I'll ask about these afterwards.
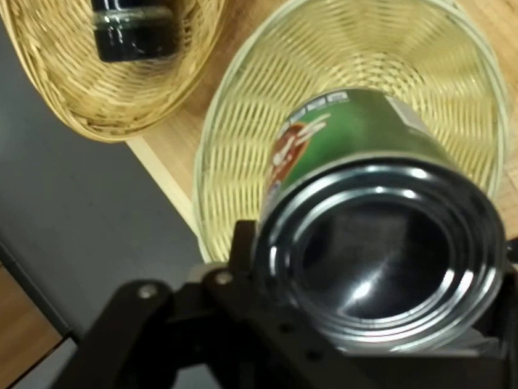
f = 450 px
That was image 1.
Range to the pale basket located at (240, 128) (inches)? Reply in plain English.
The pale basket located at (240, 128) has a depth from the camera of 11.2 inches.
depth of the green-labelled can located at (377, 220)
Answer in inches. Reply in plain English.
Looking through the camera, the green-labelled can located at (377, 220) is about 4.8 inches away.
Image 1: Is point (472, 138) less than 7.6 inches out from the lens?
No
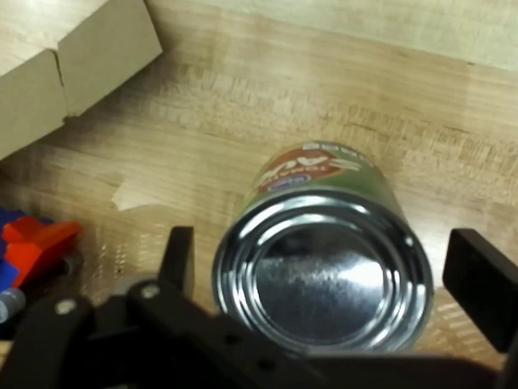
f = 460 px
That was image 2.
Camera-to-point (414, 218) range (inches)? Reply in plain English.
Relative to the camera, point (414, 218) sits at a depth of 8.3 inches.
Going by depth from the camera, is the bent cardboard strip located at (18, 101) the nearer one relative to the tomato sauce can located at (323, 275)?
No
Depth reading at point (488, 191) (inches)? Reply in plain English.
From where the picture was taken, point (488, 191) is about 8.0 inches away.
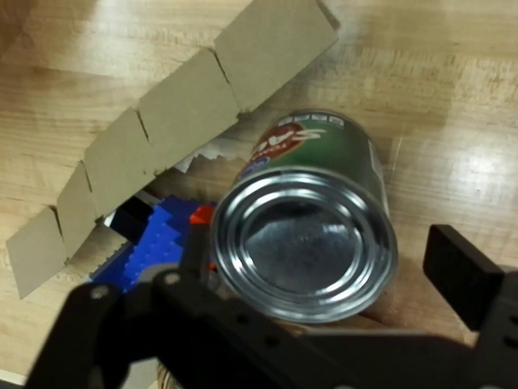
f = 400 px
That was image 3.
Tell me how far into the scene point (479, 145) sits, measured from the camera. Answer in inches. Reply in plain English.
The scene depth at point (479, 145) is 7.4 inches.
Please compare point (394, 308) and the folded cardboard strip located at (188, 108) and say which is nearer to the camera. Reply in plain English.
Between point (394, 308) and the folded cardboard strip located at (188, 108), the lens is nearest to the folded cardboard strip located at (188, 108).
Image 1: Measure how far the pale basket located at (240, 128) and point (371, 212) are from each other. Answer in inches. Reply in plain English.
The 3D distance between the pale basket located at (240, 128) and point (371, 212) comes to 6.8 inches.
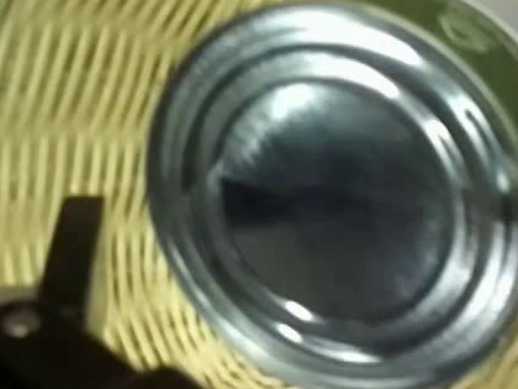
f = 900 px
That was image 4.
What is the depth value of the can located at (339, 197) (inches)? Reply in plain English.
The can located at (339, 197) appears at a camera distance of 6.0 inches.
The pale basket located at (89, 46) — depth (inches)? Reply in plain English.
Along the camera's viewing axis, the pale basket located at (89, 46) is 8.4 inches out.
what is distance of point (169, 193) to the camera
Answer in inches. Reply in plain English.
In this image, the depth of point (169, 193) is roughly 6.4 inches.
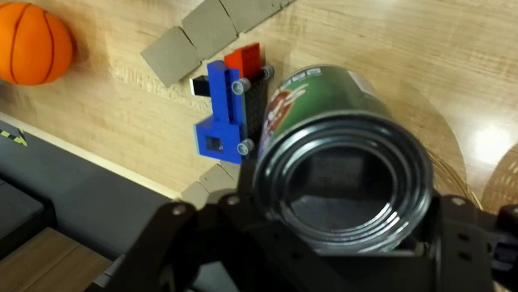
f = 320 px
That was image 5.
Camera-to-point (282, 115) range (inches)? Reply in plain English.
The picture puts point (282, 115) at a depth of 5.4 inches.
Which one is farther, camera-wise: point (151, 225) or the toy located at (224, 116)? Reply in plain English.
Of point (151, 225) and the toy located at (224, 116), the more distant from the viewpoint is the toy located at (224, 116).
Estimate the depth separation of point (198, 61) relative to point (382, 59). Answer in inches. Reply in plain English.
Relative to point (382, 59), point (198, 61) is further back by 2.6 inches.
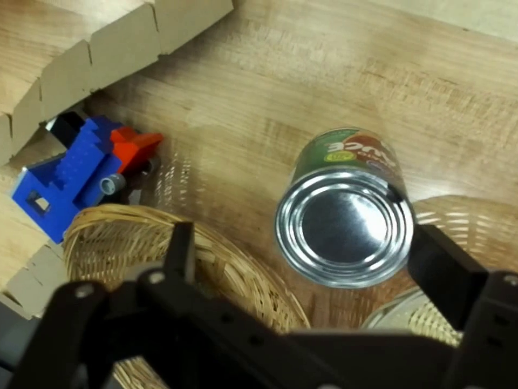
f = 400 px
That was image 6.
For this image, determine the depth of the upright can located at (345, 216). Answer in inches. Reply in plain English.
The picture puts the upright can located at (345, 216) at a depth of 7.1 inches.
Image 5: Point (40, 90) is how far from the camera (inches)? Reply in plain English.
Along the camera's viewing axis, point (40, 90) is 17.9 inches out.
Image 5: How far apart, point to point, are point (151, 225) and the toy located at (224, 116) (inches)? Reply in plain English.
The estimated distance from the toy located at (224, 116) to point (151, 225) is 7.3 inches.
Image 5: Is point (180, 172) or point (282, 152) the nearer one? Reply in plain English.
Out of point (180, 172) and point (282, 152), closest to the camera is point (282, 152).
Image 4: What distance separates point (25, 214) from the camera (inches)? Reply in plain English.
Point (25, 214) has a depth from the camera of 8.9 inches.
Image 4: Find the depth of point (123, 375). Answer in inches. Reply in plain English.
Along the camera's viewing axis, point (123, 375) is 3.9 inches out.
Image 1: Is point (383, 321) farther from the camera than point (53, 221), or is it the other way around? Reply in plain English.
Between point (383, 321) and point (53, 221), the more distant from the lens is point (53, 221).
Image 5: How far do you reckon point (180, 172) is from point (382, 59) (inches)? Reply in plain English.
The real-world distance between point (180, 172) and point (382, 59) is approximately 10.9 inches.
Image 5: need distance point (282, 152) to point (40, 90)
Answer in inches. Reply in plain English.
Straight-line distance, point (282, 152) to point (40, 90): 18.3 inches.
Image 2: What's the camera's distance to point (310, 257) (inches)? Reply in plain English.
The camera is separated from point (310, 257) by 5.6 inches.
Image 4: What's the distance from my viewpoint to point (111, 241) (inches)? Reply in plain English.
From where the picture was taken, point (111, 241) is about 9.3 inches away.
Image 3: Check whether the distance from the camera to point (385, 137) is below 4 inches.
No
